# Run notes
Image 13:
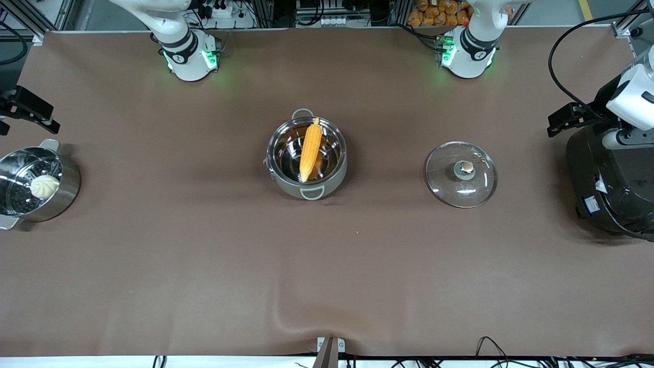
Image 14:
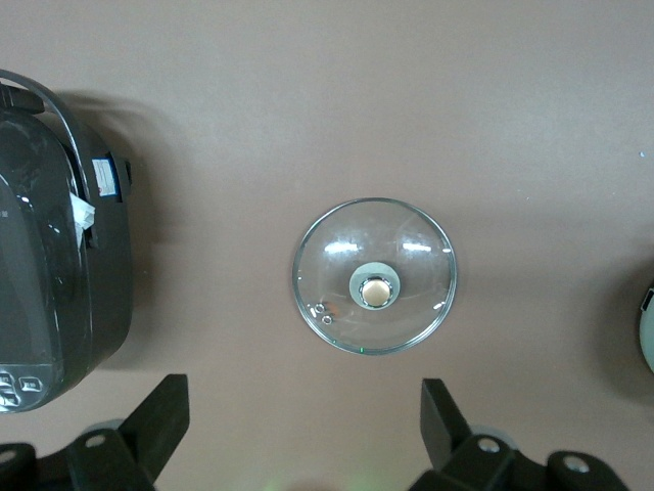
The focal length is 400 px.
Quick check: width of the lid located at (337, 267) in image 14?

24.1 centimetres or so.

